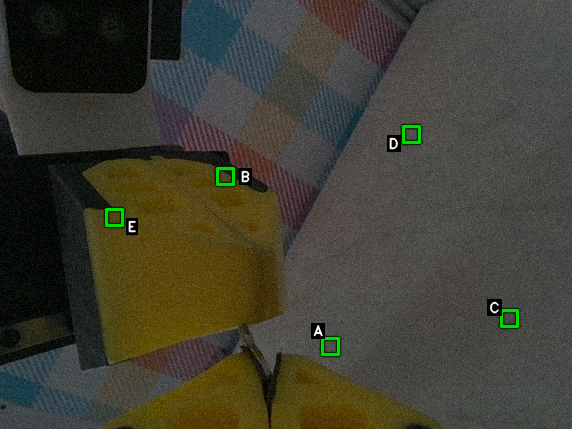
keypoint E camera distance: 0.084 metres
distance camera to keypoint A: 0.512 metres
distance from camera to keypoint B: 0.119 metres
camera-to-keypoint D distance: 0.589 metres
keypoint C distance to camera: 0.345 metres
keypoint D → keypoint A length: 0.305 metres
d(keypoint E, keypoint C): 0.347 metres
